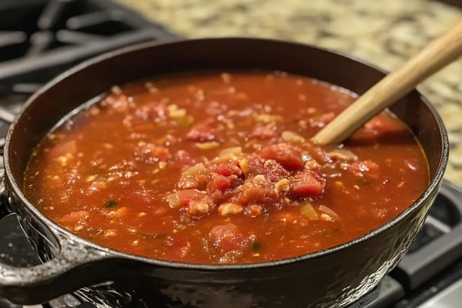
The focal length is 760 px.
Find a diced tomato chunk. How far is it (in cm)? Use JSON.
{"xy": [284, 155], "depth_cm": 48.2}
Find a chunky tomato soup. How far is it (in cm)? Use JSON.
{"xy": [224, 169], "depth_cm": 46.8}
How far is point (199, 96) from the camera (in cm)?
59.9
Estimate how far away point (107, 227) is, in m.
0.444
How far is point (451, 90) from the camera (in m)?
0.668
